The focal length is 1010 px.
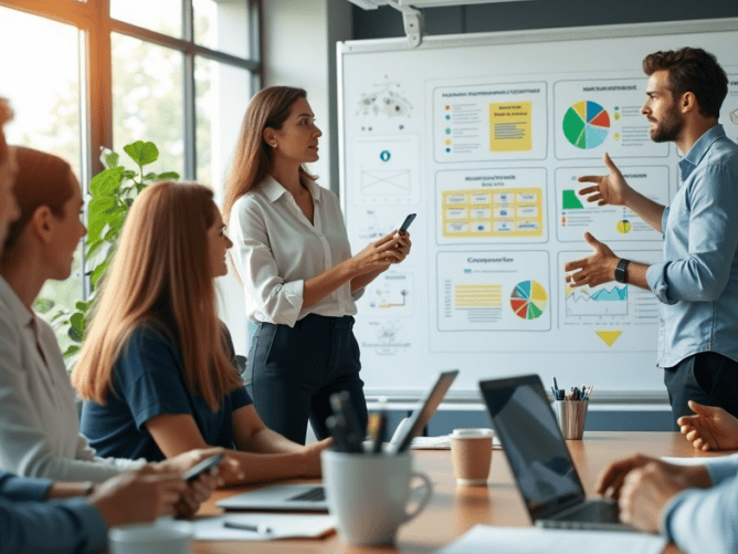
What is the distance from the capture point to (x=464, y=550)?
4.05 feet

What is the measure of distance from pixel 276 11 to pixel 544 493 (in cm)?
421

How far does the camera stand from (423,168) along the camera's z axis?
14.9 ft

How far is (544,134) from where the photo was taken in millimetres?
4396

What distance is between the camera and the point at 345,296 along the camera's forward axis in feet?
10.5

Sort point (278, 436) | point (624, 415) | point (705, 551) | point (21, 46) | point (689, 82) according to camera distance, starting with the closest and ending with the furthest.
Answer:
1. point (705, 551)
2. point (278, 436)
3. point (689, 82)
4. point (21, 46)
5. point (624, 415)

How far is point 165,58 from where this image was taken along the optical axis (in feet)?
15.5

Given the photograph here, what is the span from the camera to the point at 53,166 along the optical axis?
1.77m

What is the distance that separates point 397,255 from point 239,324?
2.42 m

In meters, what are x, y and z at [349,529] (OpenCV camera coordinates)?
(-0.02, 0.32, 1.27)

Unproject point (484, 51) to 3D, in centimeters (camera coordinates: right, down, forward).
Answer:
(51, -100, 447)

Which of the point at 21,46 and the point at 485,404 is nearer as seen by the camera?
the point at 485,404

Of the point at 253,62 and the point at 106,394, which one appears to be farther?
the point at 253,62

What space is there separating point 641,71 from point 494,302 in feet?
3.85

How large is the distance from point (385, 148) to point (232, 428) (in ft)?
8.40

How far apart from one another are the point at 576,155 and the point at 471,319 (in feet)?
2.80

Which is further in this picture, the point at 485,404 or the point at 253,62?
the point at 253,62

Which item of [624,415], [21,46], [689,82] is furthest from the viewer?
[624,415]

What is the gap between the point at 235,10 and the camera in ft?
17.2

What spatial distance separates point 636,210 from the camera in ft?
11.1

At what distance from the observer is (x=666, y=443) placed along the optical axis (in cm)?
212

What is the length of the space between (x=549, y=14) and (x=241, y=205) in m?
2.48

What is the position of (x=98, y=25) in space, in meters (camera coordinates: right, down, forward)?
(-1.10, -1.02, 4.21)
